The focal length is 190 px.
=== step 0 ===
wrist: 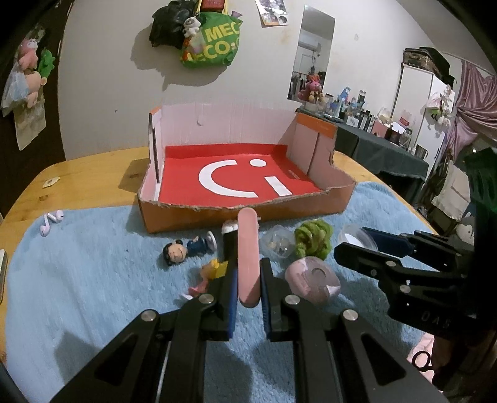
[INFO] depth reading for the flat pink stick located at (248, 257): 4.3 inches
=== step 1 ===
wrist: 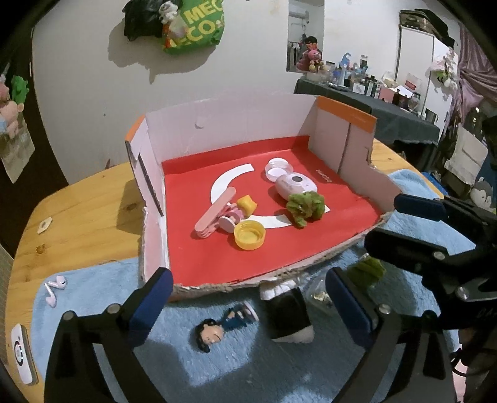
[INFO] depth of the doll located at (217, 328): 4.9 inches
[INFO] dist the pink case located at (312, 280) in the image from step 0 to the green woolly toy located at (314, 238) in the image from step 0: 1.7 inches
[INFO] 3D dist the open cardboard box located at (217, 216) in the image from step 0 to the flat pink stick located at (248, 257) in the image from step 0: 3.4 inches
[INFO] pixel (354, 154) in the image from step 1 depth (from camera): 9.5 inches
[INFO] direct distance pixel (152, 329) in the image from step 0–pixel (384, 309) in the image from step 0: 8.2 inches
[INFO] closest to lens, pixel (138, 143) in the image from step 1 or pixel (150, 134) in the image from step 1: pixel (138, 143) in the image from step 1
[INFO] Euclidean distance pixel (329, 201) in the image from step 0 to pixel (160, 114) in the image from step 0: 11.7 inches
